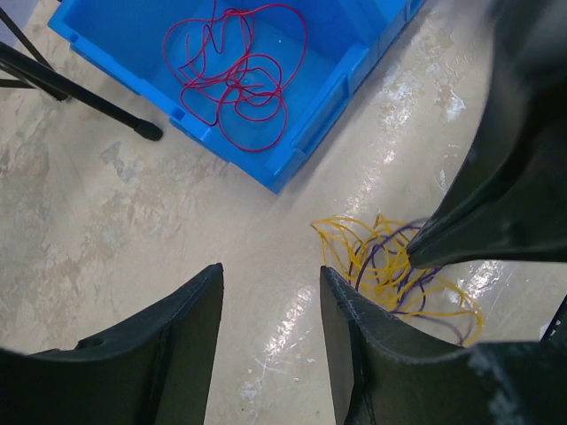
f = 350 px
### Quick one: how much further out is the spot at (137, 187) than the spot at (411, 320) (inches)? Reply in plain English.
Roughly 3.7 inches.

### Need depth of the spot at (160, 36) from the camera. I need it in inches. Reply in plain English.
I'd say 14.8 inches.

### Does the spot at (296, 251) appear closer to the camera than the spot at (347, 25) in this picture?
no

### Let me know the depth of the spot at (9, 219). I need it in inches. Reply in plain English.
16.9 inches from the camera.

### So how far away from us is the spot at (433, 195) in this picture (inches)? Reply in plain English.
About 11.8 inches from the camera.

